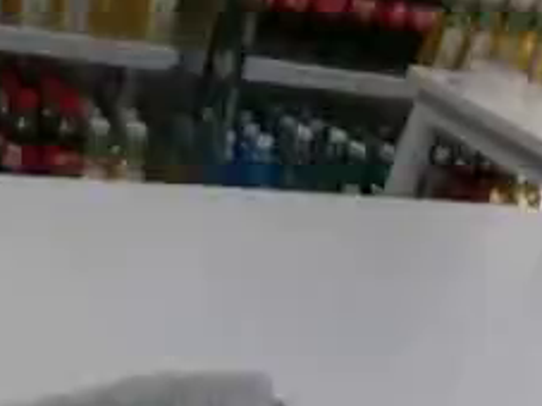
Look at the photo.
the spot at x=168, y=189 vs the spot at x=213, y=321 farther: The spot at x=168, y=189.
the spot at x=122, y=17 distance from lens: 1.34 m.
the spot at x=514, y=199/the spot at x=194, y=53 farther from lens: The spot at x=514, y=199.
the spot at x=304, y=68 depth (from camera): 1.53 m.
